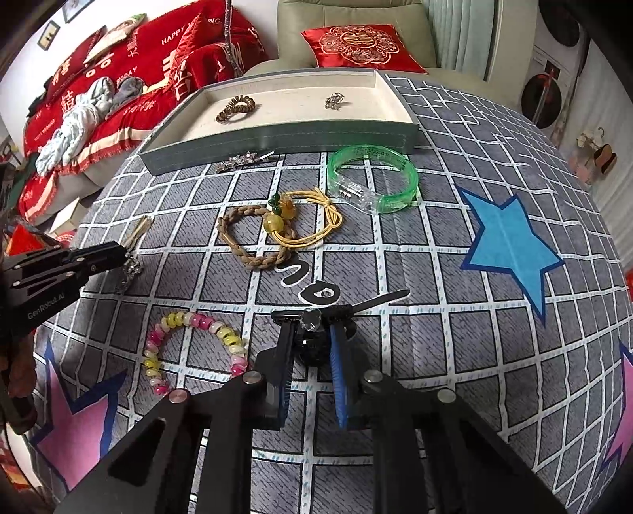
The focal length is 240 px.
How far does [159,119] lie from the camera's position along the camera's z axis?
0.71 meters

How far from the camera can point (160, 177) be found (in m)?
0.22

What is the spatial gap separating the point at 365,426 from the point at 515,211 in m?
0.23

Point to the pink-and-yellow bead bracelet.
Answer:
(190,348)

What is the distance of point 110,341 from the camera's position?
13.3cm

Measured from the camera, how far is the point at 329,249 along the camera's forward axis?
156 mm

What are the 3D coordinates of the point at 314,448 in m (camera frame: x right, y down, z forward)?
(0.002, 0.090, 0.099)

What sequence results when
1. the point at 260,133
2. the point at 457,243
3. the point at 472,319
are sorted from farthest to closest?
the point at 260,133 → the point at 457,243 → the point at 472,319

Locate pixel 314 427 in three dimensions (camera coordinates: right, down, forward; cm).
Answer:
(0.2, 7.9, 10.5)

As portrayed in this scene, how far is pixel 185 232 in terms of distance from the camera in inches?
6.89

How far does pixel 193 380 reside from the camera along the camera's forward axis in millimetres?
120

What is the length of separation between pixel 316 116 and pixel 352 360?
0.26m

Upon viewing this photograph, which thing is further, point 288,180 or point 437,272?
point 288,180

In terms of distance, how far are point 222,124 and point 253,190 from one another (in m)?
0.15

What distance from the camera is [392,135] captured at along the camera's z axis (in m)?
0.19

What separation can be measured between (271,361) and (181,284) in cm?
10.4

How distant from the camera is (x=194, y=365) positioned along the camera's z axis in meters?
0.12

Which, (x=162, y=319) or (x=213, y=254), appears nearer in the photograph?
(x=162, y=319)
